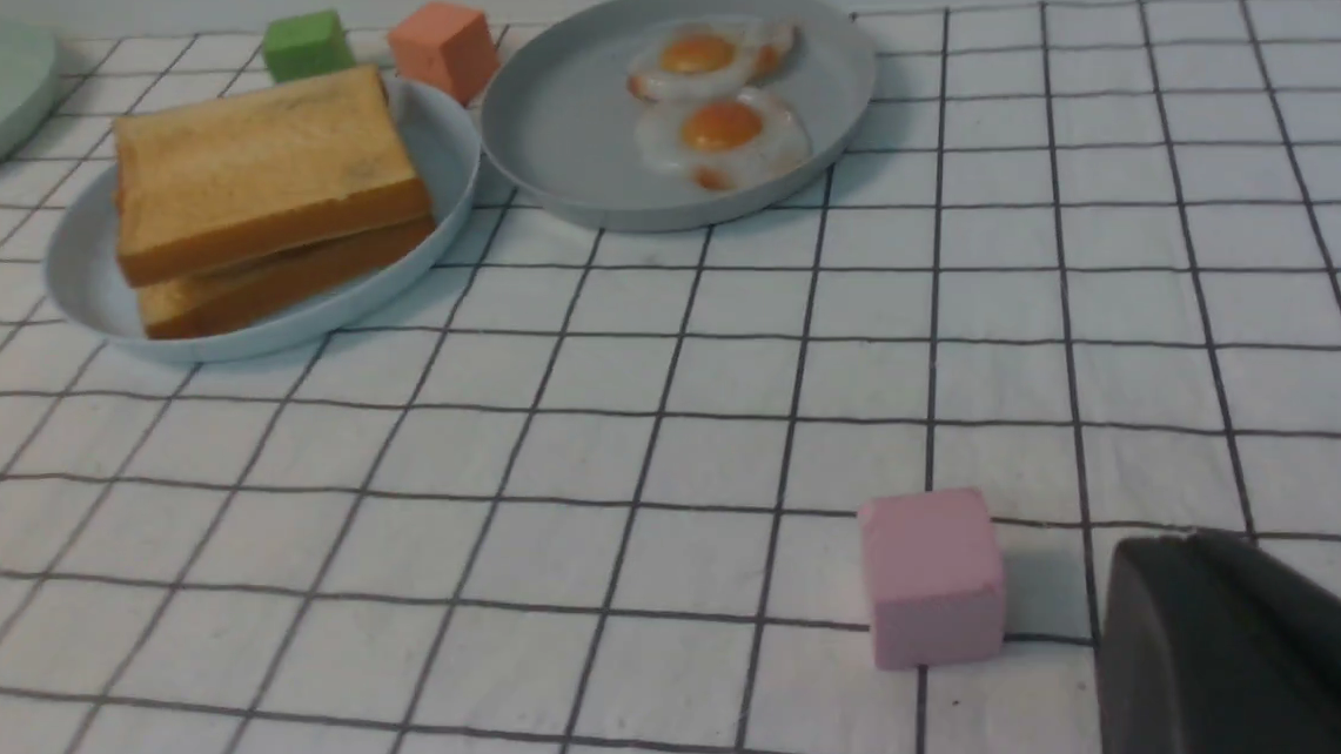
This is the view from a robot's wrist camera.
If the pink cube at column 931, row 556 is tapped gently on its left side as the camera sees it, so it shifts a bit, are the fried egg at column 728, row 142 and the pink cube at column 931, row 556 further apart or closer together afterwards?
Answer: further apart
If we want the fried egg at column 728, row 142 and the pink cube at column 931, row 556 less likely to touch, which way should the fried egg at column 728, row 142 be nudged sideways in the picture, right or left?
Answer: left
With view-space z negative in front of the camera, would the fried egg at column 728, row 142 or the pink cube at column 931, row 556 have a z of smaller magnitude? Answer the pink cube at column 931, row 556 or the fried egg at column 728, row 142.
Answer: the pink cube
